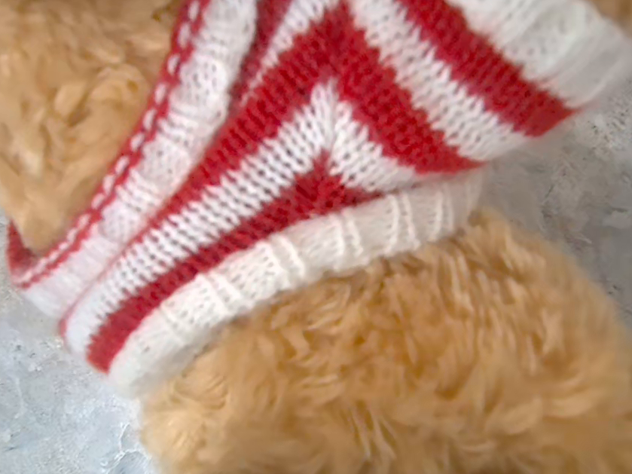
Estimate how far from the lens pixel <357, 175> is. Give it in cm.
Answer:
8cm
I want to know how far the red-and-white striped knit sweater seen at <313, 99> is from the camera. Give it in cm.
Answer:
8cm
Judge whether pixel <451, 318> lies more than 5cm away from the camera. Yes or no?
Answer:
yes
At what distance from the camera does pixel <619, 1> appear? Give it in cm.
Answer:
7cm
Depth to pixel <263, 365>, please. Give it in cm.
Answer:
9cm
Find the distance between pixel <195, 201> and the camera. Give it in cm.
Answer:
9cm
How much is the distance from the red-and-white striped knit sweater seen at <313, 99> to pixel <441, 7>? Give it in cm.
Answer:
2cm
Estimate how far from the lens pixel <517, 379> is. Give it in cm.
Answer:
9cm
